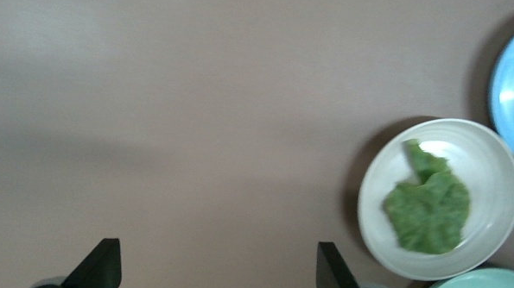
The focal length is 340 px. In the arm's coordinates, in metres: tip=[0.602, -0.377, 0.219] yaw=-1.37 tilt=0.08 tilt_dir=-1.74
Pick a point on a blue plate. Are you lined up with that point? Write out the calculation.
Blue plate: pixel (501, 92)
Spot straight below the gripper: (216, 162)
Gap right in the image: about 0.341 m
Gap up in the image: about 0.074 m
Image right, in the arm's axes = (cos(yaw), sin(yaw)) = (cos(-1.37), sin(-1.37)) = (0.199, -0.980)
Image up, in the arm's axes = (-sin(yaw), cos(yaw)) = (0.980, 0.199)
Move = gap right * image right + gap up * image up = 0.341 * (0.199, -0.980) + 0.074 * (0.980, 0.199) = (0.140, -0.319) m
Target = tip + move = (0.602, -0.377) + (0.140, -0.319) = (0.742, -0.696) m
Length of the move = sqrt(0.140^2 + (-0.319)^2) = 0.348 m
Lined up (within 0.02 m)? 0.348 >= 0.02, so no
